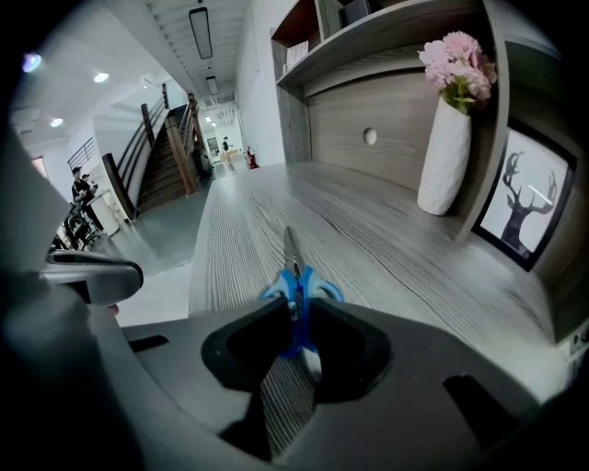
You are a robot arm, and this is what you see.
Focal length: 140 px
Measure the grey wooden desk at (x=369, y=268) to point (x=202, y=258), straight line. approx. 203 mm
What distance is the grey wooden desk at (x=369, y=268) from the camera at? approx. 130 mm
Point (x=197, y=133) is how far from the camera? approx. 2450 mm
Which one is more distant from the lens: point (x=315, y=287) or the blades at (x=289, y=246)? the blades at (x=289, y=246)
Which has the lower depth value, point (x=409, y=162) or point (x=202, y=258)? point (x=202, y=258)
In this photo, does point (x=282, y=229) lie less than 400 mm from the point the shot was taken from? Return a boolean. true
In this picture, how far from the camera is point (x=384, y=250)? approx. 145 mm
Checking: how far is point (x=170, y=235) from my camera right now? approx. 1040 mm
